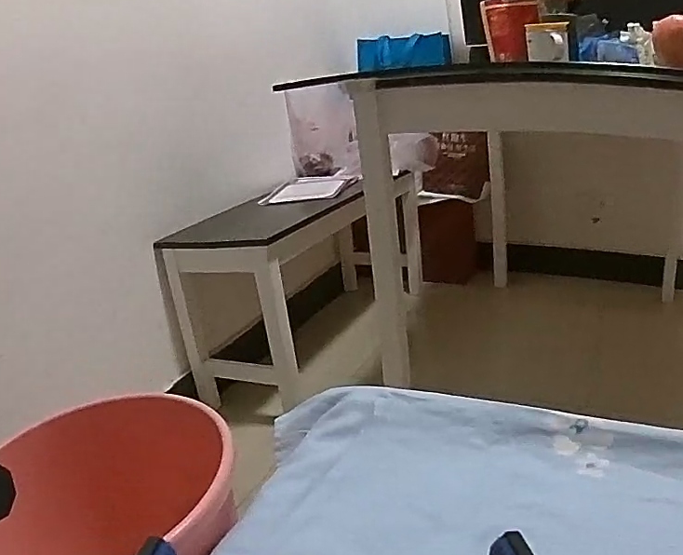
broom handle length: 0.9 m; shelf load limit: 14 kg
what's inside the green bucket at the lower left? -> the bucket there is actually pinkish-red, not green, and no contents are visible in it.
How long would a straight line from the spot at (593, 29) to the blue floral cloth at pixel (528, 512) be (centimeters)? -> 128.1
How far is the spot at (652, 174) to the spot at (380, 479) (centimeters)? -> 180.9
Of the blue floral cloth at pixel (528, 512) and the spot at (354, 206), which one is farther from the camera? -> spot at (354, 206)
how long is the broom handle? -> 0.9 m
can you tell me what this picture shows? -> it shows a room with a dark-topped white table holding various items, a lower matching bench by the wall, a large plastic tub and a light blue cloth-covered surface in front.
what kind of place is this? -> an indoor room with a tan floor and pale walls
